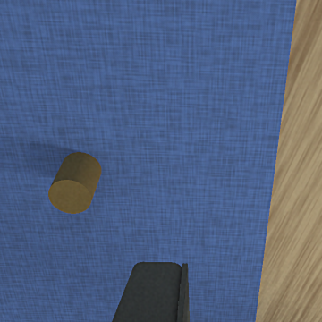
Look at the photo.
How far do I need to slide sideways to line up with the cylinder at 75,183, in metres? 0.096 metres left
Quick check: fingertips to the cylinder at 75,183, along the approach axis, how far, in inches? 6.1 inches
